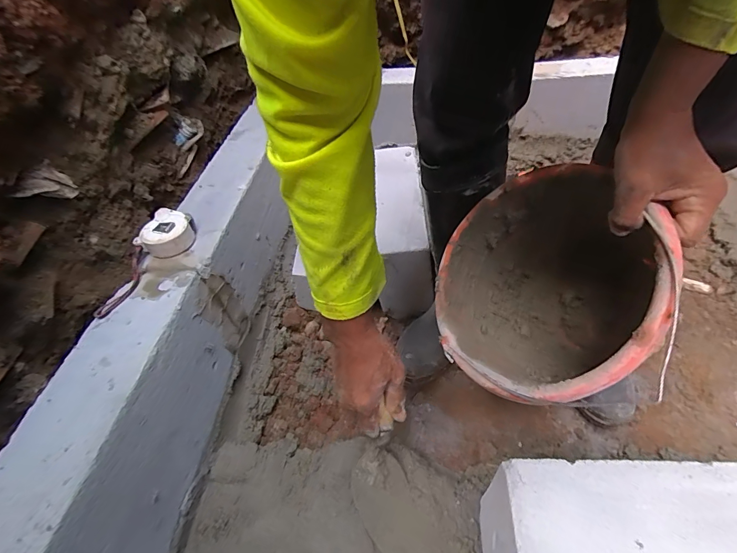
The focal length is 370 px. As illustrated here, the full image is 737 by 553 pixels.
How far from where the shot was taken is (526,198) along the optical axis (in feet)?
1.474

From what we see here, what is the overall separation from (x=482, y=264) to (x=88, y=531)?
496mm

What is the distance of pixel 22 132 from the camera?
504mm

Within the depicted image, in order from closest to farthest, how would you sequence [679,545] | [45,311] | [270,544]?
[679,545] < [270,544] < [45,311]

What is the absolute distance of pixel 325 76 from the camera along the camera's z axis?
238mm

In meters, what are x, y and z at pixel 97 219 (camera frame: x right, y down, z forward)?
(-0.439, -0.093, 0.630)

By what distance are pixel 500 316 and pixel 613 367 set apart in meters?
0.201

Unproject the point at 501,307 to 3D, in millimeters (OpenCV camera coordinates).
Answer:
(181, 42, 496)

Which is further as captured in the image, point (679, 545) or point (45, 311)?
point (45, 311)

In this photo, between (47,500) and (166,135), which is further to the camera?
(166,135)

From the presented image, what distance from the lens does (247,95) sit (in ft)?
3.485

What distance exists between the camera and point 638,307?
1.351ft

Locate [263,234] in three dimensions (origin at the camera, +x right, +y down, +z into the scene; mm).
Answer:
(-198, -81, 725)

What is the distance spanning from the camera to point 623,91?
1.377 ft

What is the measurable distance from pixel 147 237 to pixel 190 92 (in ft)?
1.686

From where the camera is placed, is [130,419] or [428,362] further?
[428,362]

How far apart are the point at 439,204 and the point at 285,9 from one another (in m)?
0.306

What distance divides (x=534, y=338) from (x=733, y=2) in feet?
1.203

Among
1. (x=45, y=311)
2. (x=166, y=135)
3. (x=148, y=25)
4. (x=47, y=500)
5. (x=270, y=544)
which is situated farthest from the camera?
(x=166, y=135)

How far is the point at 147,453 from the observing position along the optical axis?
0.426 m

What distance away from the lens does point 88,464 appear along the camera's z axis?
0.356 meters

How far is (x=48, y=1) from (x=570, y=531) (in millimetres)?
799

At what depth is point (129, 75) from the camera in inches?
26.02
